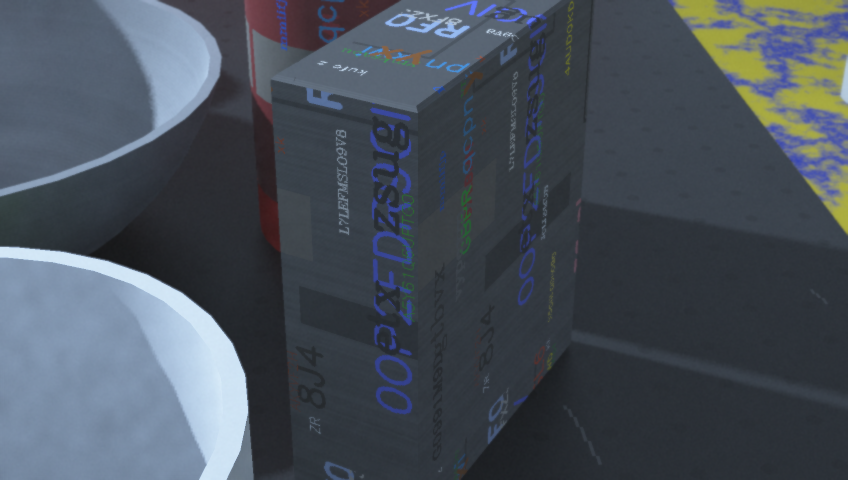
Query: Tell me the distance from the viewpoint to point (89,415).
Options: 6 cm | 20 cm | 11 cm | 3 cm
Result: 20 cm
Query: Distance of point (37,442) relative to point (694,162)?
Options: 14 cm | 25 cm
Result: 25 cm
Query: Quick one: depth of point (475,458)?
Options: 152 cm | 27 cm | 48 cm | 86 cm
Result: 27 cm
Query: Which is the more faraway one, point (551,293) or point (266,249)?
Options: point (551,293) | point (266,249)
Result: point (266,249)
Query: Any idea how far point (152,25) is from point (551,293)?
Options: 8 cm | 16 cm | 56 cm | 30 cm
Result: 16 cm
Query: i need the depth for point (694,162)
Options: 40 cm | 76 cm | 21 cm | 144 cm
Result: 40 cm
